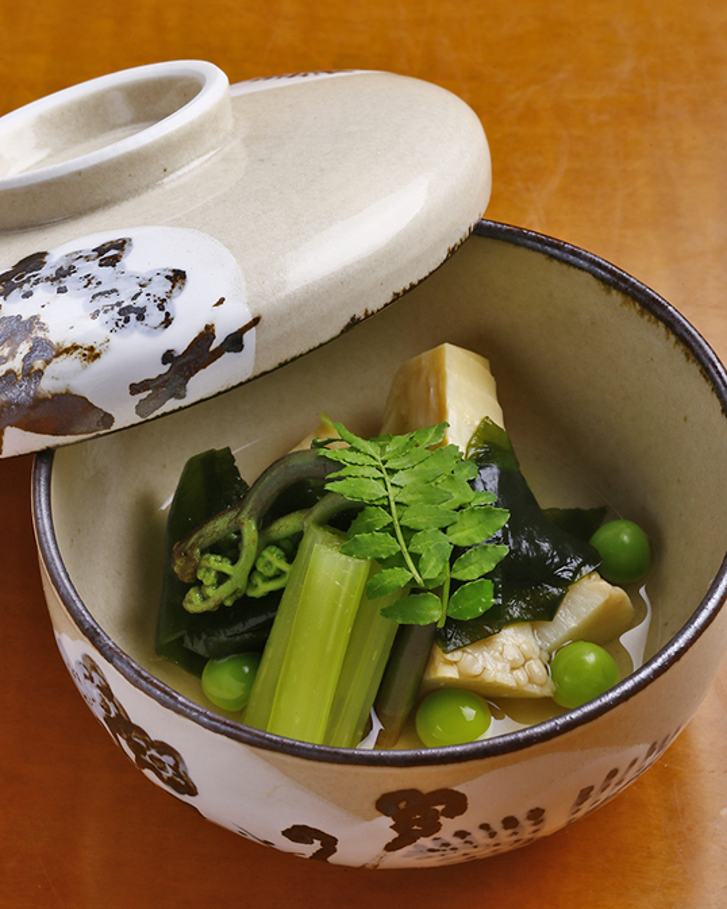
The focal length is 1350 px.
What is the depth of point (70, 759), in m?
0.221
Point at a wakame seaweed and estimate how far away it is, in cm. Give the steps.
Location: (524, 543)
Endpoints: (503, 430), (524, 619)
Size in pixels = √((524 − 503)² + (619 − 430)²) = 190 px
Physical size ≈ 3.0 cm
Distance from the camera = focal length × physical size / size in pixels = 1350 × 3.0 / 190 = 21.3 cm
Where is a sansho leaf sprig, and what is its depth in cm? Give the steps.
Location: (419, 523)
Endpoints: (338, 423), (470, 617)
Size in pixels = √((470 − 338)² + (617 − 423)²) = 235 px
Physical size ≈ 3.3 cm
Distance from the camera = focal length × physical size / size in pixels = 1350 × 3.3 / 235 = 19.0 cm
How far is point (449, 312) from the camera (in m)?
0.258
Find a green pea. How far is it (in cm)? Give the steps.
Location: (452, 717)
Endpoints: (416, 724), (489, 712)
Size in pixels = √((489 − 416)² + (724 − 712)²) = 74 px
Physical size ≈ 1.1 cm
Distance from the camera = focal length × physical size / size in pixels = 1350 × 1.1 / 74 = 20.1 cm
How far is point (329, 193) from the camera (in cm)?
19.9
